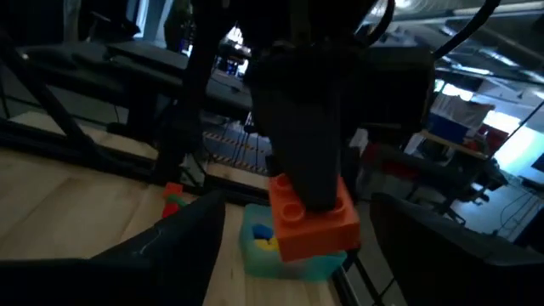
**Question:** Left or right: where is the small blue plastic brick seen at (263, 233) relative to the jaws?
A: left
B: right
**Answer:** A

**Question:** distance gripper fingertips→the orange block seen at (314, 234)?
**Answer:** 0.014m

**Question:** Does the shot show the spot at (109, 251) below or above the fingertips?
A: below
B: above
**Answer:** A

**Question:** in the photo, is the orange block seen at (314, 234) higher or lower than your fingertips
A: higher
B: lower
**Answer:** B

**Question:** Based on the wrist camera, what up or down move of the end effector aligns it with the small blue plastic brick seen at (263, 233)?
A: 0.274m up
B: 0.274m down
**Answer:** B

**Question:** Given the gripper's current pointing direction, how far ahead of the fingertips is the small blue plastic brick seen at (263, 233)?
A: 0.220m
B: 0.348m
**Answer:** B

